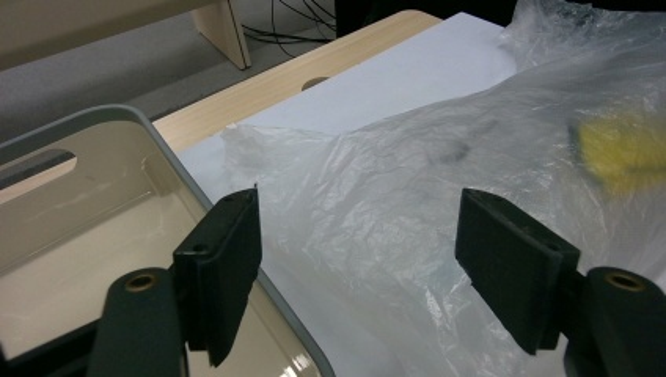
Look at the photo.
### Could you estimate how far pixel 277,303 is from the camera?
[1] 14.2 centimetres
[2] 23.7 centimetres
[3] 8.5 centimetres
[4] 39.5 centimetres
1

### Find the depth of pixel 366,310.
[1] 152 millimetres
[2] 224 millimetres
2

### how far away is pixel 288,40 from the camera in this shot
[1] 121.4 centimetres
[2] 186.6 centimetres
2

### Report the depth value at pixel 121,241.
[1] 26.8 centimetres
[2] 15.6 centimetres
1

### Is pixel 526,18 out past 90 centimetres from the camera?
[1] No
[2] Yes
1

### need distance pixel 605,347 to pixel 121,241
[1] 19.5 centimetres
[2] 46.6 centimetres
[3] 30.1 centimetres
3

